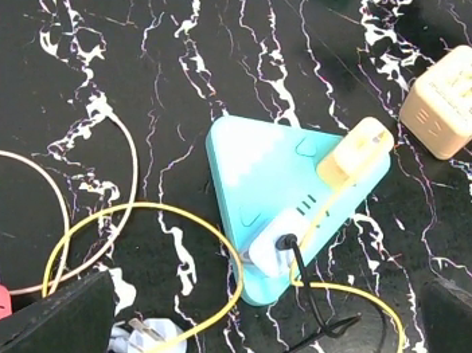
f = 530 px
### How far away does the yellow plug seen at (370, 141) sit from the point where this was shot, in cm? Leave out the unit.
33.9

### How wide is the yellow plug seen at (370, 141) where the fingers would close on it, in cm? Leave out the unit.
2.7

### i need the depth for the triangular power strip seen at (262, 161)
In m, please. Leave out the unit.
0.370

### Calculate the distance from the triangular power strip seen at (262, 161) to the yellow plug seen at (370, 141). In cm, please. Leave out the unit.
7.7

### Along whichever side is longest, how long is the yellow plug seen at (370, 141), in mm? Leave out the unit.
56

